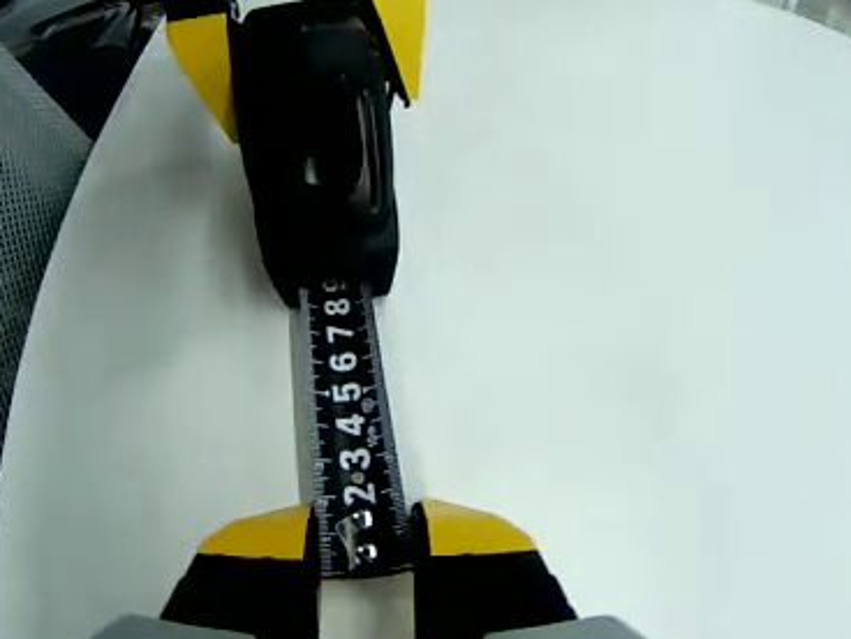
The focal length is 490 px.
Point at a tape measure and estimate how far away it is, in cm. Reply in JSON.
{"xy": [359, 503], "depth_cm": 11.5}
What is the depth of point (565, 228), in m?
0.189
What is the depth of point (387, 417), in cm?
13.1
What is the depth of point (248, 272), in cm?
18.1
